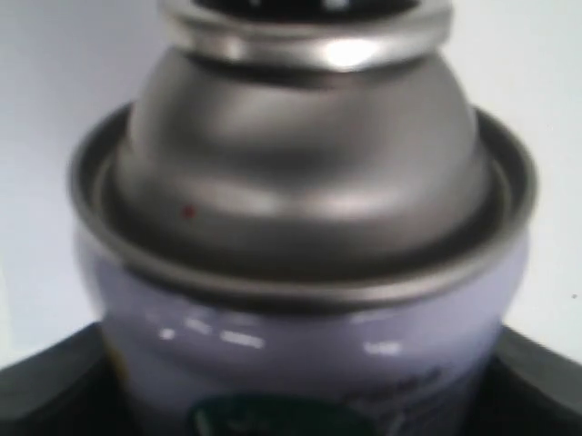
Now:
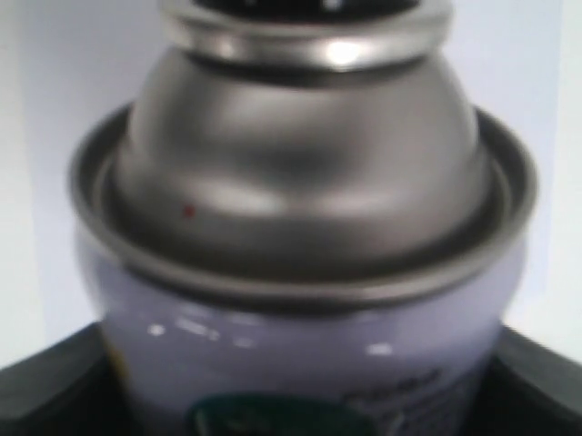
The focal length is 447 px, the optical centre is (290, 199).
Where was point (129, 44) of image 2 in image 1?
[72, 60]
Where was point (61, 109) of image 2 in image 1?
[14, 116]
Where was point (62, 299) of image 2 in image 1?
[20, 280]
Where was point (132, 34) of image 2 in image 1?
[74, 53]
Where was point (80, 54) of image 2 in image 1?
[30, 70]
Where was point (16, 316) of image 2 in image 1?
out of view
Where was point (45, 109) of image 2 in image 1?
[0, 117]
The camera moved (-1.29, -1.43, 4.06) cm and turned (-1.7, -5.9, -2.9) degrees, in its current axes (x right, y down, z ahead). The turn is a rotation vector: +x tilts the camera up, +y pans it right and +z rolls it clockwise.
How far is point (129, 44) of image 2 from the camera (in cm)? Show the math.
In image 1: (72, 60)
Lens distortion: small
Without the rotation = (72, 60) rotated by (1.7, 5.9, 2.9) degrees = (132, 42)
Shift in x = 132 - 129 = 3 px, too small to triangulate
Depth by eye ≈ 16.6 cm
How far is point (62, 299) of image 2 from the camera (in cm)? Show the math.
In image 1: (20, 280)
Lens distortion: small
Without the rotation = (20, 280) rotated by (1.7, 5.9, 2.9) degrees = (77, 251)
Shift in y = 251 - 299 = -48 px
Pixels from centre = 251 - 199 = 52 px
Depth = (focal length · move down - pixels from centre · move ahead) / shift = (447 · (-1.43) - 52 · 4.06) / (-48) = (-639.21 - 211.12) / (-48) = -850.33 / (-48) = 17.7 cm
